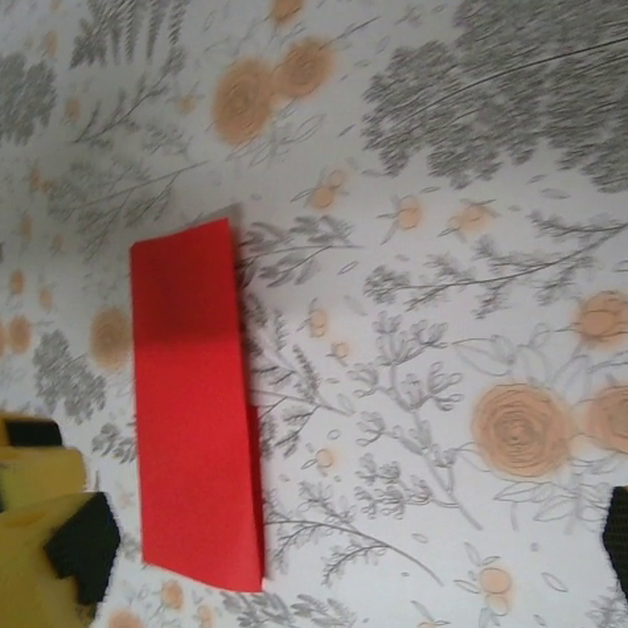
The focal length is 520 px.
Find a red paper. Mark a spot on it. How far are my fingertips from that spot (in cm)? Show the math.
Where the fingertips would meet: pixel (362, 513), depth ≈ 9.3 cm
Red paper: pixel (197, 426), depth ≈ 29.4 cm
Ahead = object depth − fingertip depth = 29.4 − 9.3 = 20.1 cm
Right of the fingertips ≈ -9.1 cm
Down from the fingertips ≈ 2.7 cm
Total distance = √(ahead² + right² + down²) = √(20.1² + (-9.1)² + 2.7²) = 22.2 cm
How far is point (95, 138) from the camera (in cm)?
34.1
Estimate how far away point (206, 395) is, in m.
0.290
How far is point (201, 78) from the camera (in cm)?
29.6
